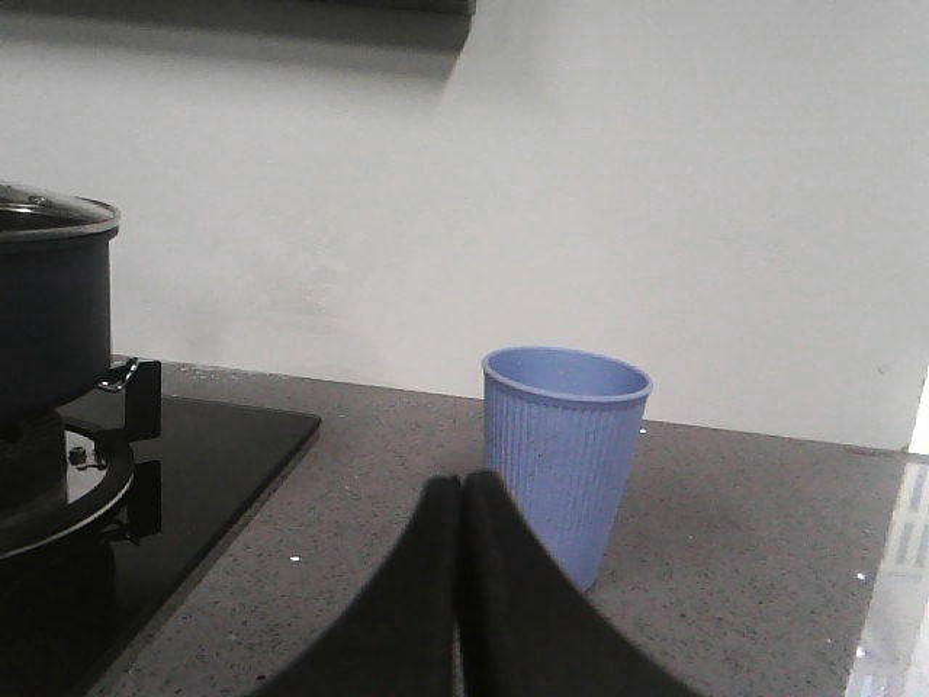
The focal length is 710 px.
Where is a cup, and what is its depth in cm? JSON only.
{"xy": [565, 459], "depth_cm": 31.3}
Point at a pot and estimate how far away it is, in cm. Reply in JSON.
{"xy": [54, 311], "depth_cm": 33.0}
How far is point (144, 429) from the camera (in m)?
0.432
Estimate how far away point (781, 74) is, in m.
0.533
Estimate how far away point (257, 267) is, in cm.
60.8
